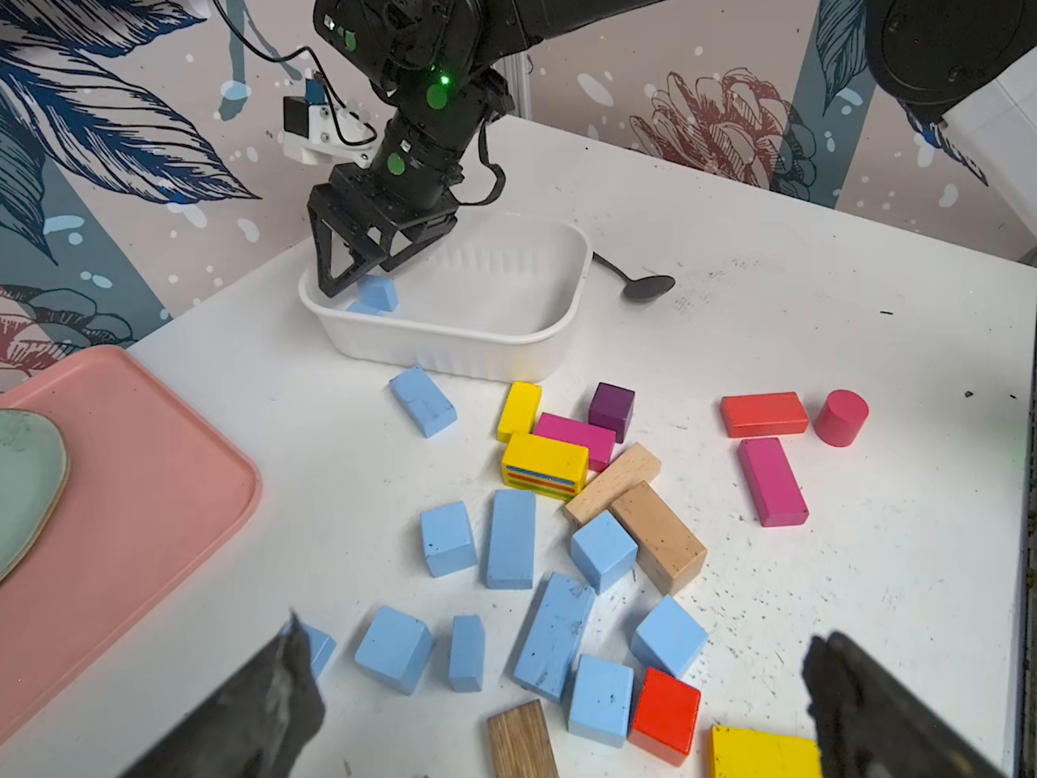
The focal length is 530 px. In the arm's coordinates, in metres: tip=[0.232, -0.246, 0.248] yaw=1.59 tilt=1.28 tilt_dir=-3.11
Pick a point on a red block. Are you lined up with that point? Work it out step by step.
Red block: pixel (666, 714)
Spot straight below the gripper: below the picture
Offset right in the picture ~ 0.049 m
Offset up in the picture ~ 0.044 m
Picture right, in the arm's axes = (cos(yaw), sin(yaw)) = (cos(1.59), sin(1.59)) = (-0.019, 1.000)
Picture up, in the arm's axes = (-sin(yaw), cos(yaw)) = (-1.000, -0.019)
Move = offset right * picture right + offset up * picture up = 0.049 * (-0.019, 1.000) + 0.044 * (-1.000, -0.019) = (-0.045, 0.048) m
Goal = tip + move = (0.232, -0.246) + (-0.045, 0.048) = (0.187, -0.198) m
Distance to move = sqrt((-0.045)**2 + 0.048**2) = 0.066 m
Lined up (within 0.02 m)? 0.066 >= 0.02, so no
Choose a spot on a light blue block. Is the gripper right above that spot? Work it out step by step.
Light blue block: pixel (551, 645)
Spot straight below the gripper: below the picture
Offset right in the picture ~ -0.010 m
Offset up in the picture ~ 0.080 m
Picture right, in the arm's axes = (cos(yaw), sin(yaw)) = (cos(1.59), sin(1.59)) = (-0.019, 1.000)
Picture up, in the arm's axes = (-sin(yaw), cos(yaw)) = (-1.000, -0.019)
Move = offset right * picture right + offset up * picture up = -0.010 * (-0.019, 1.000) + 0.080 * (-1.000, -0.019) = (-0.080, -0.012) m
Goal = tip + move = (0.232, -0.246) + (-0.080, -0.012) = (0.152, -0.258) m
Distance to move = sqrt((-0.080)**2 + (-0.012)**2) = 0.081 m
Lined up (within 0.02 m)? 0.081 >= 0.02, so no
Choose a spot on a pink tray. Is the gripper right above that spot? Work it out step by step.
Pink tray: pixel (164, 488)
Spot straight below the gripper: below the picture
Offset right in the picture ~ -0.300 m
Offset up in the picture ~ 0.188 m
Picture right, in the arm's axes = (cos(yaw), sin(yaw)) = (cos(1.59), sin(1.59)) = (-0.019, 1.000)
Picture up, in the arm's axes = (-sin(yaw), cos(yaw)) = (-1.000, -0.019)
Move = offset right * picture right + offset up * picture up = -0.300 * (-0.019, 1.000) + 0.188 * (-1.000, -0.019) = (-0.182, -0.304) m
Goal = tip + move = (0.232, -0.246) + (-0.182, -0.304) = (0.050, -0.550) m
Distance to move = sqrt((-0.182)**2 + (-0.304)**2) = 0.354 m
Lined up (within 0.02 m)? 0.354 >= 0.02, so no
